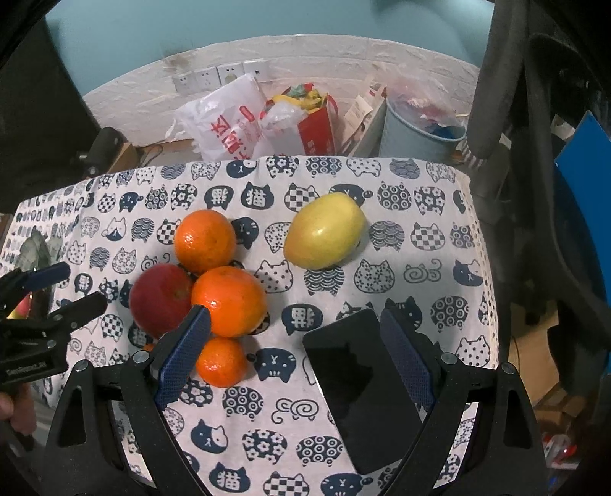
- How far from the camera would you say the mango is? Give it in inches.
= 7.5
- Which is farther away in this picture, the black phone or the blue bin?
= blue bin
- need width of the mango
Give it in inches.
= 3.1
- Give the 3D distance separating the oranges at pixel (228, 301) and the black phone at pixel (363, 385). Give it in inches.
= 5.5
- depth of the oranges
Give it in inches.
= 6.9
